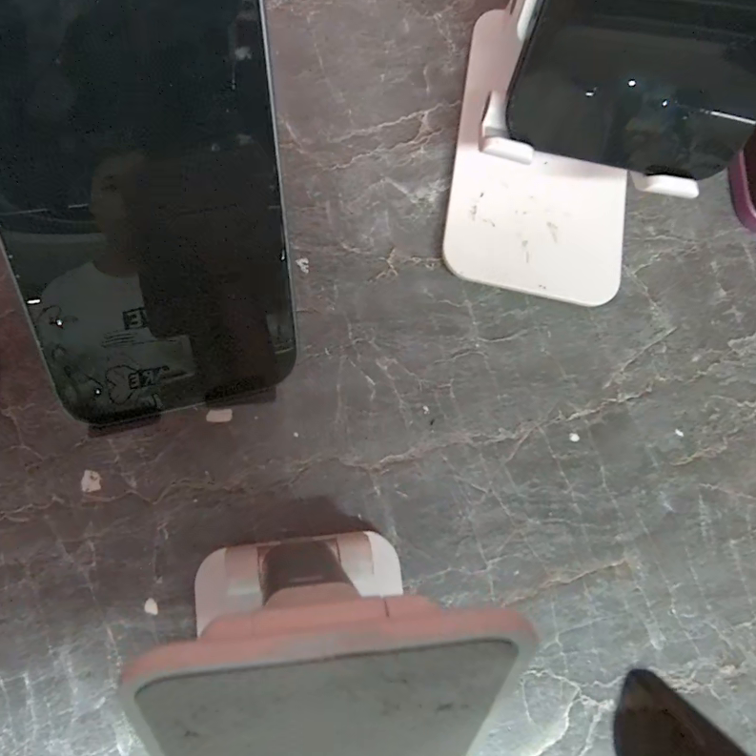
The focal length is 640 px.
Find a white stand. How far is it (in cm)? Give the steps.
Location: (535, 218)
Edges: (463, 101), (620, 279)
Apparent span = √((620 - 463)² + (279 - 101)²) = 237 px
Real span ≈ 8.7 cm
Distance from the camera = focal length · real span / apparent span = 640 · 8.7 / 237 = 23.5 cm
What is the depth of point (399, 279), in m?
0.24
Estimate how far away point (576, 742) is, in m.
0.20
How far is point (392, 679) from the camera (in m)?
0.10
